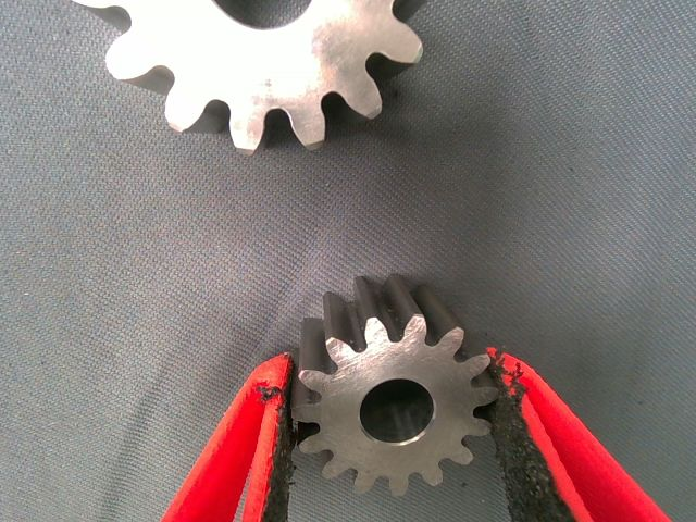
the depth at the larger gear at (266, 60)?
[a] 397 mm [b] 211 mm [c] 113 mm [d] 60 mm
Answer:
d
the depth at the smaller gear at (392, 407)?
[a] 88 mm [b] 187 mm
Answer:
a
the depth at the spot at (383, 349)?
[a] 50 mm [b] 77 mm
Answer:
b
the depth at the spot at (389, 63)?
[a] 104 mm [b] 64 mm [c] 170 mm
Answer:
b
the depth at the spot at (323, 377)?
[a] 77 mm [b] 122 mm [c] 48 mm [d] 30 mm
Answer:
a
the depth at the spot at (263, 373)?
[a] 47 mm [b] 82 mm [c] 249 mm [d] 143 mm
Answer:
b
